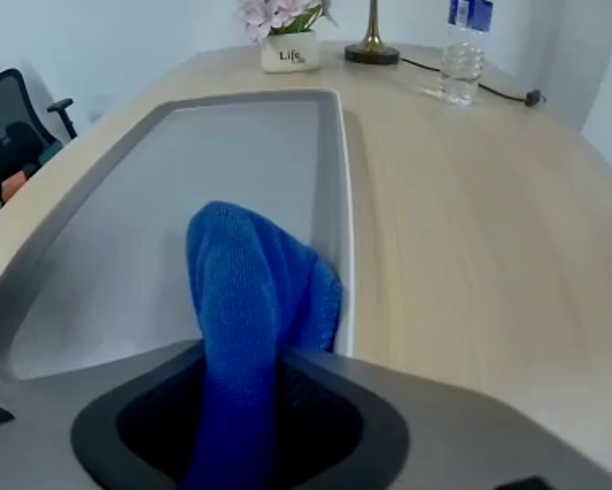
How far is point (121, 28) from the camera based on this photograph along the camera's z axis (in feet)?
1.870

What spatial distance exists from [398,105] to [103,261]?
0.406 m

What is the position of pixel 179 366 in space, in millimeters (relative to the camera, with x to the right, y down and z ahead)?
(-40, 42, 70)

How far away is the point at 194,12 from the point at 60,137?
1.081 m

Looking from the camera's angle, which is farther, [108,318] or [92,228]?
[92,228]

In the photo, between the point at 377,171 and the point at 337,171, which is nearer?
the point at 337,171

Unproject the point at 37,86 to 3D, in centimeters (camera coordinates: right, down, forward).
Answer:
(-149.2, -92.0, 67.8)

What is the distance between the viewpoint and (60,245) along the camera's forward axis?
146 millimetres

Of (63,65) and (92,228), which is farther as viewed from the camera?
(63,65)

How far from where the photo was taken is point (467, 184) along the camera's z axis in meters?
0.218

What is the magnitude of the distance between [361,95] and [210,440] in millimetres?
426

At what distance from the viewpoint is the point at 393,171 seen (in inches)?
8.90

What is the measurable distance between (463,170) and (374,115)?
0.136 metres

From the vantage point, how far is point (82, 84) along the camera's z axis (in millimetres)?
736

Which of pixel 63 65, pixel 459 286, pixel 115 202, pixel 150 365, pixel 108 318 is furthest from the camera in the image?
pixel 63 65

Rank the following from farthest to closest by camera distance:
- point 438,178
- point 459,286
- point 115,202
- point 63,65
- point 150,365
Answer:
point 63,65 > point 438,178 > point 115,202 > point 459,286 > point 150,365

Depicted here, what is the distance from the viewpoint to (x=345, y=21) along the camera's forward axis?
61.9 centimetres

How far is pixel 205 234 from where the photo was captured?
109 millimetres

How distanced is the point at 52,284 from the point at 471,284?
12.11 inches

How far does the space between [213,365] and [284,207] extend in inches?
4.81

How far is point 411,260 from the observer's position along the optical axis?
167mm

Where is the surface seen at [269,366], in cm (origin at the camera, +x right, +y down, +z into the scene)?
(-1.2, 4.6, 8.7)

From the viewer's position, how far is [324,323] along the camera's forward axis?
12.0 cm
